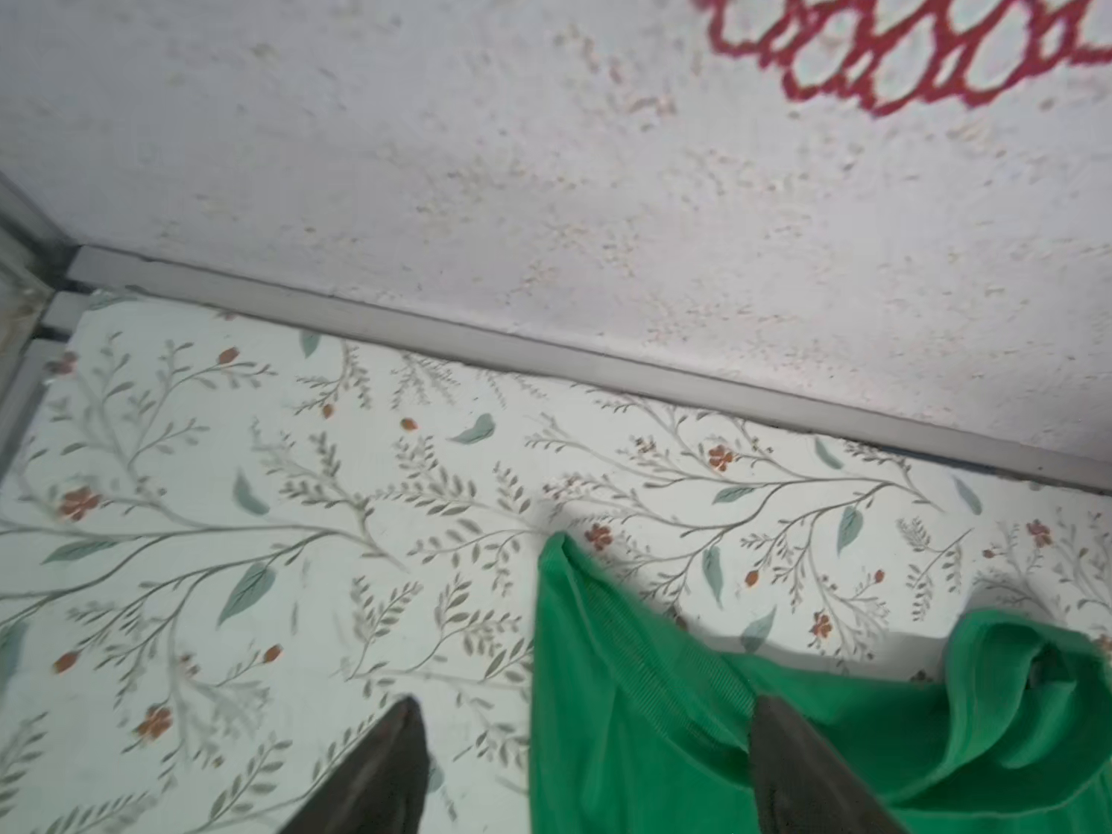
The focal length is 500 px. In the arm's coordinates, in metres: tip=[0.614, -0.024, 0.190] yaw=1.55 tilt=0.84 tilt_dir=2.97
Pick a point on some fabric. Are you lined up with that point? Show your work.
Fabric: at (983, 755)
Going straight down, the gripper lands at: (533, 676)
Error right in the picture ≈ 0.252 m
Error up in the picture ≈ -0.042 m
Picture right, in the arm's axes = (cos(yaw), sin(yaw)) = (cos(1.55), sin(1.55)) = (0.021, 1.000)
Picture up, in the arm's axes = (-sin(yaw), cos(yaw)) = (-1.000, 0.021)
Move = error right × picture right + error up × picture up = 0.252 × (0.021, 1.000) + (-0.042) × (-1.000, 0.021) = (0.047, 0.251) m
New position = tip + move = (0.614, -0.024) + (0.047, 0.251) = (0.661, 0.227) m
Length of the move = √(0.047² + 0.251²) = 0.255 m
Lined up (within 0.02 m)? 0.255 ≥ 0.02, so no
